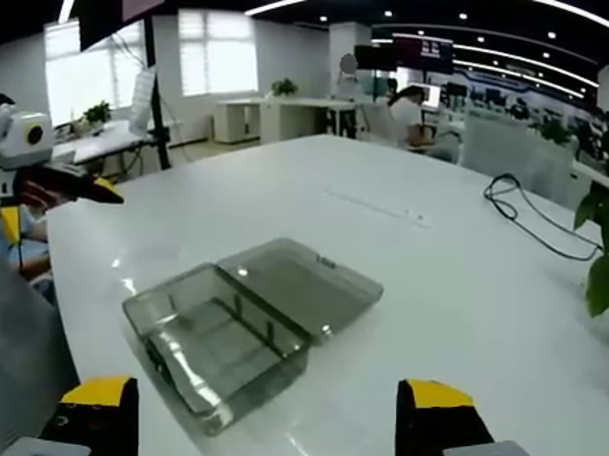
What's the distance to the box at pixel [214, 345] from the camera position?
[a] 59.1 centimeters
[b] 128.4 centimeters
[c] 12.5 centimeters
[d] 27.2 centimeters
d
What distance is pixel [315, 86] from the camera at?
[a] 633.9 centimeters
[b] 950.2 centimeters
a
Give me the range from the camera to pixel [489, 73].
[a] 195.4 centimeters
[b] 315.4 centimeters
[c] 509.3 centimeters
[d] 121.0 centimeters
c
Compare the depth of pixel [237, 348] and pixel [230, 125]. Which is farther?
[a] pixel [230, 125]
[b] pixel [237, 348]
a
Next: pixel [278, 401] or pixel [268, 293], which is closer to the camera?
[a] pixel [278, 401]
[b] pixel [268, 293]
a
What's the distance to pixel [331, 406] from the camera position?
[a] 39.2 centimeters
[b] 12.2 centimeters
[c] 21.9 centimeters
c
